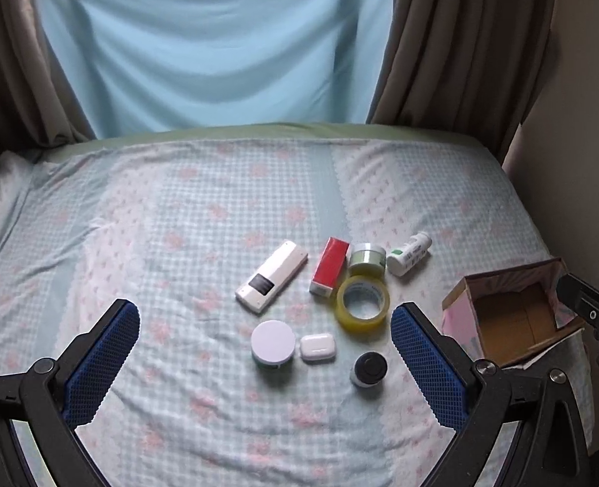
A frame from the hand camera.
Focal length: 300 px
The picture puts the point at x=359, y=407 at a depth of 434 mm.
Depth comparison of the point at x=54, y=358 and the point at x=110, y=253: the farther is the point at x=110, y=253.
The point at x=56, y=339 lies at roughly 429 mm from the camera.
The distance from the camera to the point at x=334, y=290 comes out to 556 mm.
